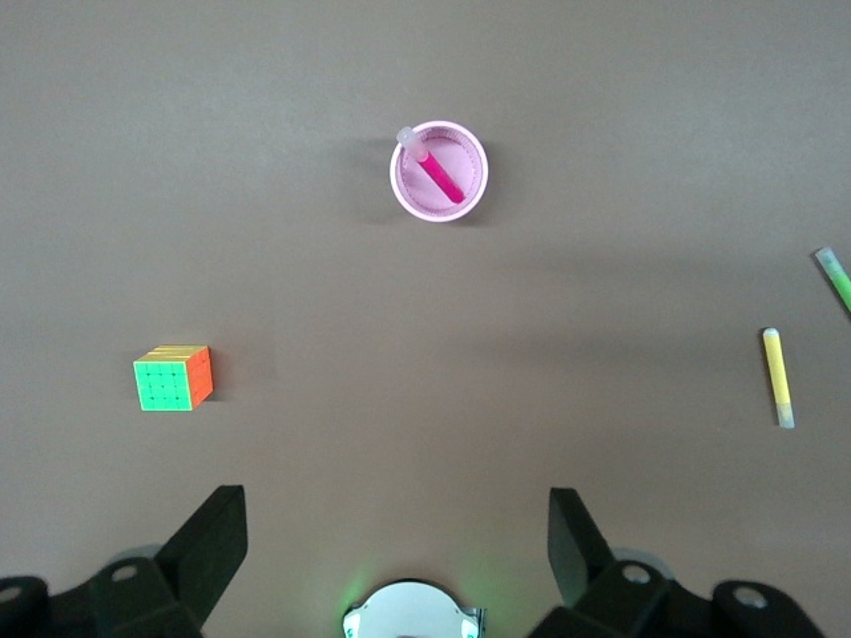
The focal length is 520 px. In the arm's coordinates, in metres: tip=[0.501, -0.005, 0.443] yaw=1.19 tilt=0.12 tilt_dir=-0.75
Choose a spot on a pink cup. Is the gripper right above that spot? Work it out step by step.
Pink cup: at (406, 198)
Where the gripper would land: (436, 303)
Gap right in the image ≈ -0.025 m
Gap up in the image ≈ 0.115 m
Image right, in the arm's axes = (cos(yaw), sin(yaw)) = (cos(1.19), sin(1.19)) = (0.372, 0.928)
Image up, in the arm's axes = (-sin(yaw), cos(yaw)) = (-0.928, 0.372)
Move = gap right × image right + gap up × image up = -0.025 × (0.372, 0.928) + 0.115 × (-0.928, 0.372) = (-0.116, 0.020) m
New position = tip + move = (0.501, -0.005) + (-0.116, 0.020) = (0.385, 0.015) m
Length of the move = √((-0.116)² + 0.020²) = 0.118 m
Lined up (within 0.02 m)? 0.118 ≥ 0.02, so no
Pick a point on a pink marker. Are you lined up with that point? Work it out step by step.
Pink marker: at (439, 172)
Where the gripper would land: (436, 303)
Gap right in the image ≈ 0.006 m
Gap up in the image ≈ 0.140 m
Image right, in the arm's axes = (cos(yaw), sin(yaw)) = (cos(1.19), sin(1.19)) = (0.372, 0.928)
Image up, in the arm's axes = (-sin(yaw), cos(yaw)) = (-0.928, 0.372)
Move = gap right × image right + gap up × image up = 0.006 × (0.372, 0.928) + 0.140 × (-0.928, 0.372) = (-0.128, 0.058) m
New position = tip + move = (0.501, -0.005) + (-0.128, 0.058) = (0.373, 0.053) m
Length of the move = √((-0.128)² + 0.058²) = 0.141 m
Lined up (within 0.02 m)? 0.141 ≥ 0.02, so no
